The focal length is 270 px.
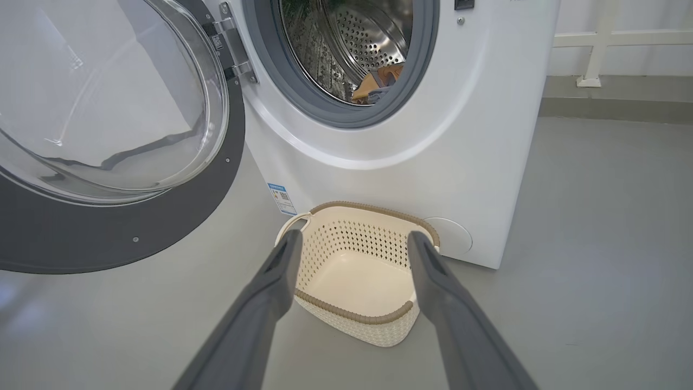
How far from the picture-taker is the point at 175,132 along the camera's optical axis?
432mm

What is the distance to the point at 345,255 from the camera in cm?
61.1

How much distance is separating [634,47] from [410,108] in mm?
935

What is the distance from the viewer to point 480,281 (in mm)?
486

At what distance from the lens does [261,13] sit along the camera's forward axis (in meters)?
0.44

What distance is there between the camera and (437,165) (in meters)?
0.41

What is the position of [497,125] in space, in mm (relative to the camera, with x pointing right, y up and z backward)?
(189, 88, -331)

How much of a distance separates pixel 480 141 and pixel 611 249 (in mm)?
387

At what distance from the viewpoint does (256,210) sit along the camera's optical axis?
2.750 feet

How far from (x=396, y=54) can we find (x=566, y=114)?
0.60 meters

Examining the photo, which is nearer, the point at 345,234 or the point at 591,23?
the point at 345,234

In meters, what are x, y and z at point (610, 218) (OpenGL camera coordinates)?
(0.554, -0.050, -0.539)

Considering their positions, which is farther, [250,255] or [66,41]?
[250,255]

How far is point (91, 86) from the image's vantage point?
34.0cm

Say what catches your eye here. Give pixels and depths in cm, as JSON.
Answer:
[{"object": "basket", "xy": [352, 317], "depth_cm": 34.4}, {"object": "blue label", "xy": [282, 198], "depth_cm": 71.6}, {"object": "steel drum", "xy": [374, 43], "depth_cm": 65.2}]

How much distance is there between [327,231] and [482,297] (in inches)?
12.65

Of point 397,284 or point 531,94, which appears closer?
point 531,94

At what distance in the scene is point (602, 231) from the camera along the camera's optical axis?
1.702 ft
